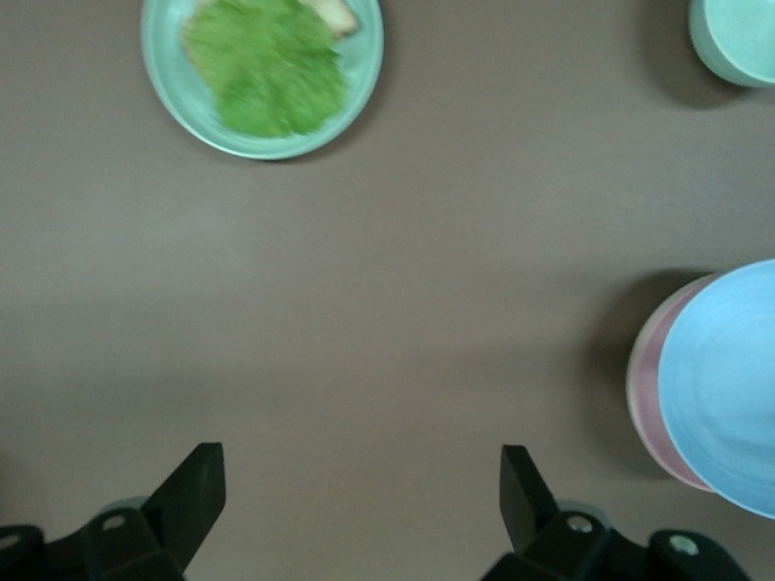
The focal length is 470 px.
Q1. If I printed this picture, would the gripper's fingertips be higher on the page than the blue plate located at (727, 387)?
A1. No.

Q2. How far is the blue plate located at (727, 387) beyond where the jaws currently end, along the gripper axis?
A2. 253 mm from the fingertips.

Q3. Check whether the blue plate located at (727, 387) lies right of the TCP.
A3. yes

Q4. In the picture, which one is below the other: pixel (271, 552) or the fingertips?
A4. In the picture, pixel (271, 552) is below the fingertips.

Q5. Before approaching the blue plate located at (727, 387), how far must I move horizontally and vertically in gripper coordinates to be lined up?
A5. You'd move 313 mm right and 43 mm down.

